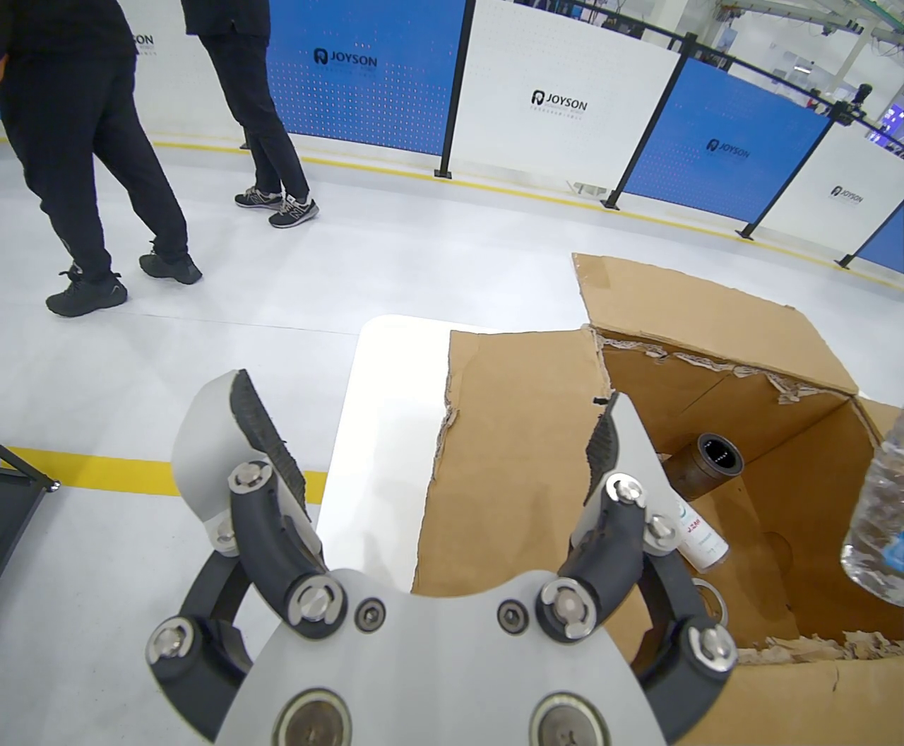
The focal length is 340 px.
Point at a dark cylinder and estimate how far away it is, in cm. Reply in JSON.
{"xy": [708, 461], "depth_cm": 33.1}
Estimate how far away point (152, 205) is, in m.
1.151
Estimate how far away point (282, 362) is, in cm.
120.4
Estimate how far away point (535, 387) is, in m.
0.254
